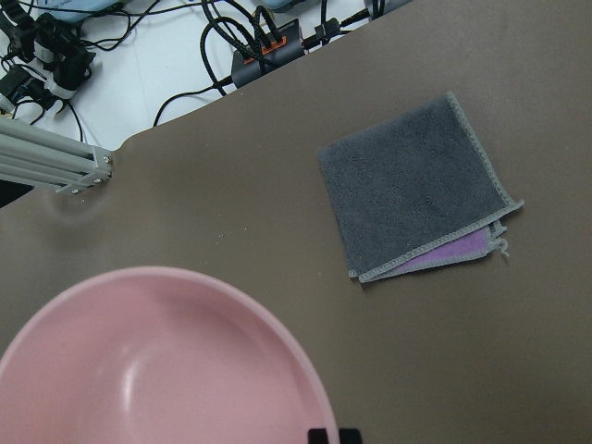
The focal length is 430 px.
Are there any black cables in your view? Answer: Yes, several black cables run across the top left of the view.
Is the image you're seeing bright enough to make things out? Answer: Yes, the scene is evenly lit and clear enough to make out the main objects.
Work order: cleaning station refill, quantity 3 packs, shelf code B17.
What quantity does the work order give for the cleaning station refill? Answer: The work order gives a quantity of 3 packs.
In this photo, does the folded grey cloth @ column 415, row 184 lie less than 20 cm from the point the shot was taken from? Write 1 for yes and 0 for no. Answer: 0
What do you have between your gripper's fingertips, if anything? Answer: The dark fingertips at the bottom edge appear to be on either side of the rim of a pink, bowl-like object.
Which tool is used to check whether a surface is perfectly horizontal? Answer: A spirit level
